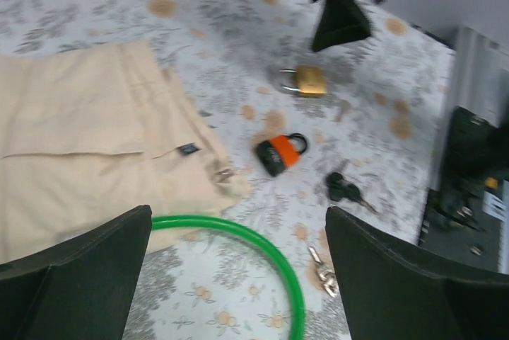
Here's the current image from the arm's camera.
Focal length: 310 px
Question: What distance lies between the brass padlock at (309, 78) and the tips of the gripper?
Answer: 345 mm

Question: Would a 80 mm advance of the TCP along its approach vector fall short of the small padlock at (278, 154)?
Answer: yes

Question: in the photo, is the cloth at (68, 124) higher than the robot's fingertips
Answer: yes

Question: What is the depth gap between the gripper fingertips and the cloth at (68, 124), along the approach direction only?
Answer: 144 mm

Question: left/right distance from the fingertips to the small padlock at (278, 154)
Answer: right by 45 mm

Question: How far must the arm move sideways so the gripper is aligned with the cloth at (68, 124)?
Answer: left by 169 mm

